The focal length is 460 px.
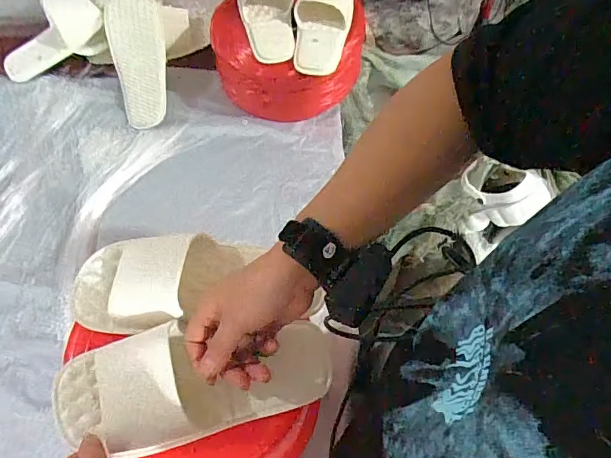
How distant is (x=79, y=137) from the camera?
890 mm

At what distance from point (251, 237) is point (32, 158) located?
43.2cm

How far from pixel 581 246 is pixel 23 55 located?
1111 millimetres

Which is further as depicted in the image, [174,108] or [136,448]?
[174,108]

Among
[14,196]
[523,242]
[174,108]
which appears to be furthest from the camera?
[174,108]

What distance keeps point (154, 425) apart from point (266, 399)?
100mm

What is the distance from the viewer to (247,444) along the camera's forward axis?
1.408 ft

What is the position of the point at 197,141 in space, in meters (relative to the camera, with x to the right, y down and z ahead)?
(-0.209, -0.169, 0.905)

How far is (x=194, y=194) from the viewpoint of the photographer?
0.849m

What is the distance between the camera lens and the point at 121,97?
96.2cm

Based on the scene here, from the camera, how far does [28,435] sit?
25.32 inches

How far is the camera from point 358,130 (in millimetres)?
1032

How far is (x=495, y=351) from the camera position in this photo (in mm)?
250

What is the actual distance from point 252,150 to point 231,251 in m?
0.439

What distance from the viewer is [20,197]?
0.825 meters

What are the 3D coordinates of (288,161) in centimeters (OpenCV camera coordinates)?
(-3.2, -13.0, 89.8)

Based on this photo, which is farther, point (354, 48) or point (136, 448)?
point (354, 48)

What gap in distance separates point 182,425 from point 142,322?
0.105 metres

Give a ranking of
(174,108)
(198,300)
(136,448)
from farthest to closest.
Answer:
(174,108), (198,300), (136,448)

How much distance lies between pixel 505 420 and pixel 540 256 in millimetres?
88

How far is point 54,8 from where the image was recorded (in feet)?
3.211

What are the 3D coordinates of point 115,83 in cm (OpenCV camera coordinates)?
(-39.6, -30.4, 98.1)

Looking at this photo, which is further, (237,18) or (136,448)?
(237,18)
